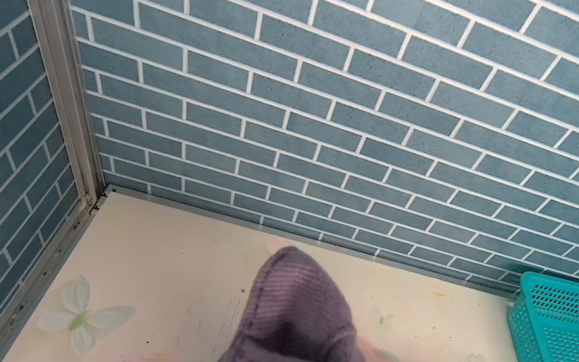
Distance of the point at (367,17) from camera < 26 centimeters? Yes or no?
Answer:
no
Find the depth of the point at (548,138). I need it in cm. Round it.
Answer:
53 centimeters
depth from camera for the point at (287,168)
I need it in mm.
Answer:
672 millimeters
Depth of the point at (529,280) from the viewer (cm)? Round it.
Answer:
68 centimeters
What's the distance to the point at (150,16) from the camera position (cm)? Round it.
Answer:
54 centimeters
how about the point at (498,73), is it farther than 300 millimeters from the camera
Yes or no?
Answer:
yes
